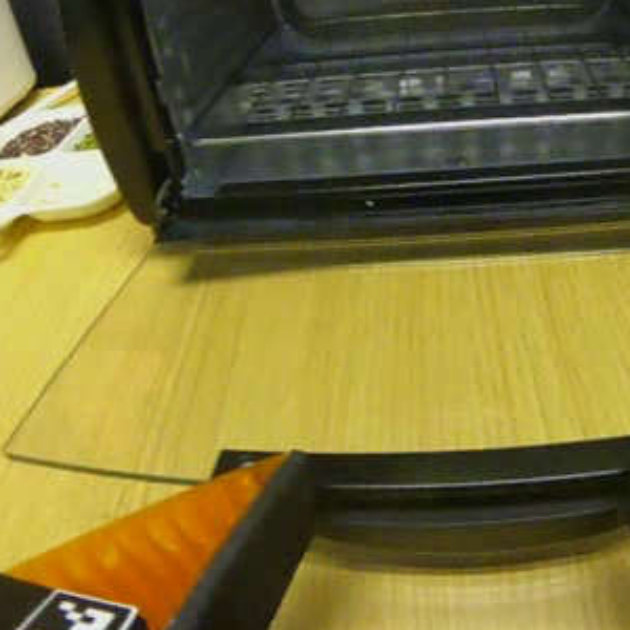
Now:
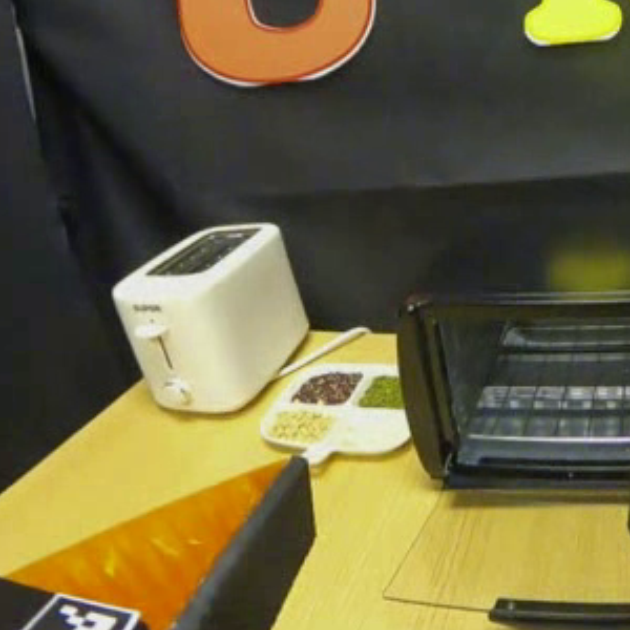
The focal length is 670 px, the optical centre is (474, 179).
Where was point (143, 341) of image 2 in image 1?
out of view
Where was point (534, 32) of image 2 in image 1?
out of view
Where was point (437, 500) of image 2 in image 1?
[166, 272]
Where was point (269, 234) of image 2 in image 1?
out of view
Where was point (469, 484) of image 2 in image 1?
[209, 233]
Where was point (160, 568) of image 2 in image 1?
on the gripper
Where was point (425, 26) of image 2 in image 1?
out of view
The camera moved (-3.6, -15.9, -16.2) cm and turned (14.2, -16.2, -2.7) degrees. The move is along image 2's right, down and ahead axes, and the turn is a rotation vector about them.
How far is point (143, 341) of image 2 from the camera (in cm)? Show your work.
Same point in image 1: out of view, so can't triangulate
Depth: about 54.9 cm
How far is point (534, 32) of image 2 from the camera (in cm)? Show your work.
Same point in image 1: out of view, so can't triangulate
Depth: about 71.7 cm
